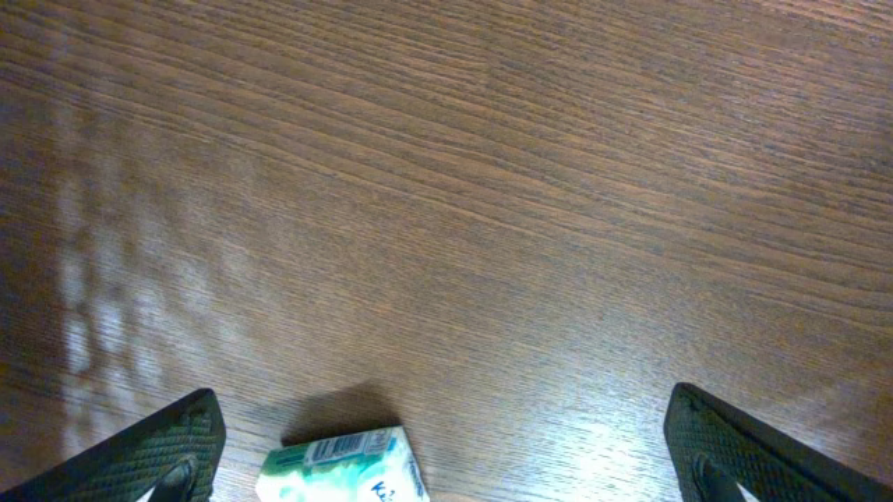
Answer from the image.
Q1. Tell me whether the green tissue pack is left or right of the end effector.
A1. left

Q2. How far does the arm still need to advance before the fingertips are even with the green tissue pack? (in millimetres) Number only.
A2. 74

